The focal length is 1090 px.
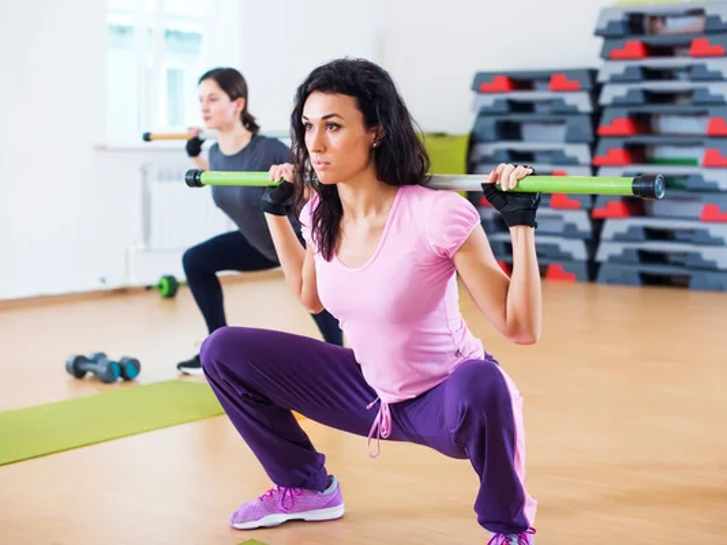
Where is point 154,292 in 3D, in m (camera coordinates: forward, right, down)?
(6.21, -1.19, 0.11)

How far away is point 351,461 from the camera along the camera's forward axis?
2916mm

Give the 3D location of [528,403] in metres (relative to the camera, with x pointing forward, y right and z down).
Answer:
(3.56, 0.54, 0.43)

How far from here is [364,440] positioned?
3127 mm

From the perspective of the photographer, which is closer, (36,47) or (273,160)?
(273,160)

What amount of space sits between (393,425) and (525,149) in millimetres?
5076

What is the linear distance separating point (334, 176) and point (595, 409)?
1722 millimetres

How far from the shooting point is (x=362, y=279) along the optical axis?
6.91ft

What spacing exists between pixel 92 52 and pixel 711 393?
3667 millimetres

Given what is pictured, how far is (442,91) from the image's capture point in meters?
7.70

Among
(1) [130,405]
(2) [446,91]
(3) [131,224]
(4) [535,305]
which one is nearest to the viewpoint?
(4) [535,305]

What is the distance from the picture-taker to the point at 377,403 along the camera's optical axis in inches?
86.9

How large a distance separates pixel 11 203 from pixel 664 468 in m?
3.73

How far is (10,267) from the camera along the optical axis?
5482 millimetres

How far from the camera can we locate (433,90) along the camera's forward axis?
774 centimetres

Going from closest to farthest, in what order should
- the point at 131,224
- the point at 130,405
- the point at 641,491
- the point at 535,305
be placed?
the point at 535,305, the point at 641,491, the point at 130,405, the point at 131,224

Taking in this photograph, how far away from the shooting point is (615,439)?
123 inches

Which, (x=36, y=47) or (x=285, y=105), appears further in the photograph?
(x=285, y=105)

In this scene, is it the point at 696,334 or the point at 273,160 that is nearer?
the point at 273,160

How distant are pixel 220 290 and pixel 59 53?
2279 millimetres

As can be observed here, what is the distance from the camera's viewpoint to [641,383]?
3891 millimetres

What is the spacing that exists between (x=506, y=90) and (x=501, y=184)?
5236 millimetres

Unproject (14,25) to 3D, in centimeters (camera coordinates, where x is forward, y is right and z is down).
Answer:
(538, -172, -122)
